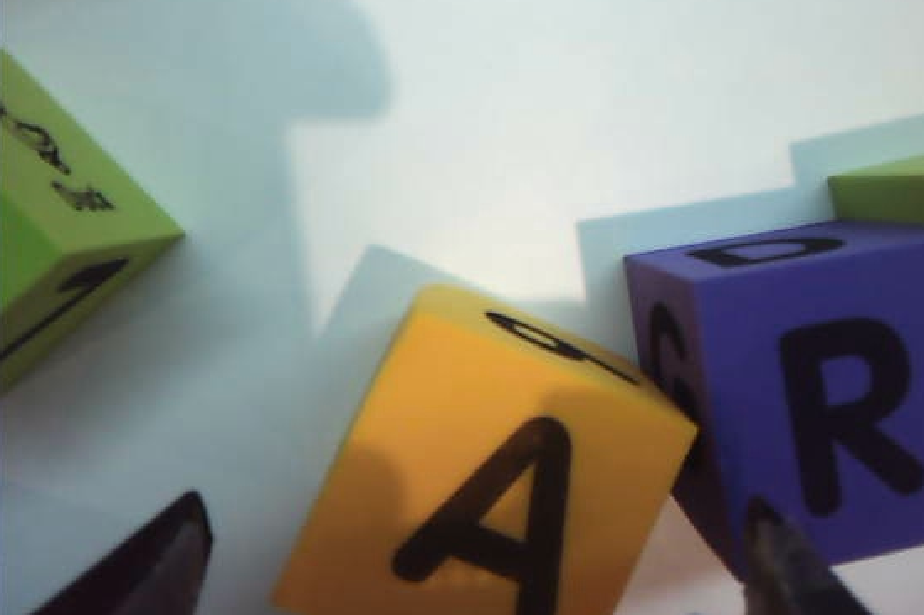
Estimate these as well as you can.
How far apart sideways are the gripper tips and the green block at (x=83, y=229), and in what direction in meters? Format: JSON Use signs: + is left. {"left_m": 0.064}
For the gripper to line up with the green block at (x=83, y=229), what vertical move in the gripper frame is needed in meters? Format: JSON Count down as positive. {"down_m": -0.020}
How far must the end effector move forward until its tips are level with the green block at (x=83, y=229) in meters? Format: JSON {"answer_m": 0.039}
